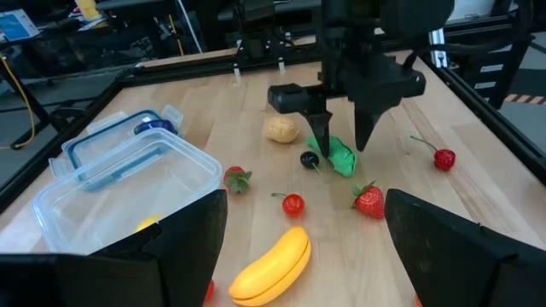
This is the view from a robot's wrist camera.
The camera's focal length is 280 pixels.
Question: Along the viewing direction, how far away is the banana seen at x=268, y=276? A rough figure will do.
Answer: 9 in.

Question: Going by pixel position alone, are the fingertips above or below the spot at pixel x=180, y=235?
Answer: Above.

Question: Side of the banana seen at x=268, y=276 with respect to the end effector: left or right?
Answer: Left.

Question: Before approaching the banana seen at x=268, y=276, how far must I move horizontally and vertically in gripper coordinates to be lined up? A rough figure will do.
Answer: Left 1 in, down 5 in.

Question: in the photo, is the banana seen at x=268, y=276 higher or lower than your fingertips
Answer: Lower.

